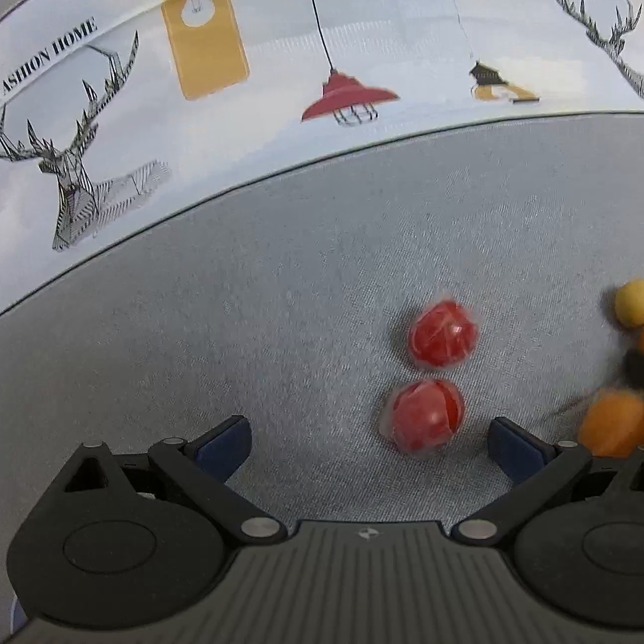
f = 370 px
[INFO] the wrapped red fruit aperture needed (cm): 3
